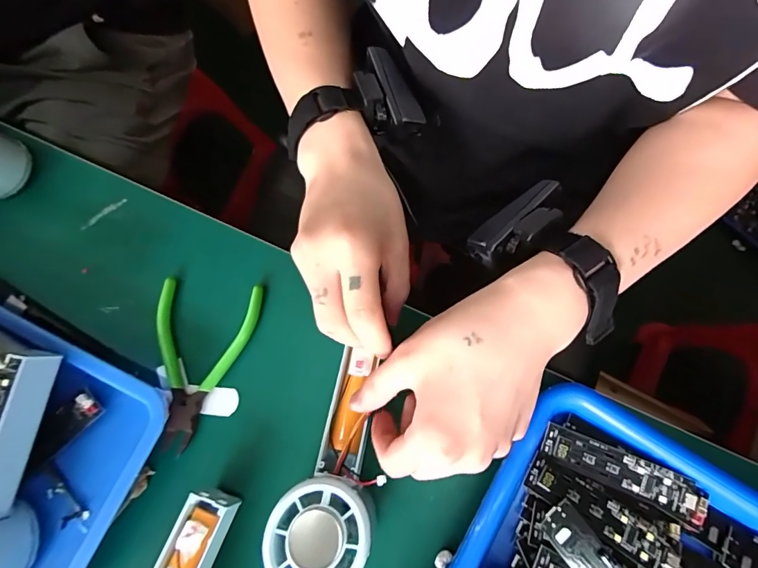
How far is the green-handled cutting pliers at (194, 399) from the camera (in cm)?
31.2
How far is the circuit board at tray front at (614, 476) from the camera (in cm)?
26.7
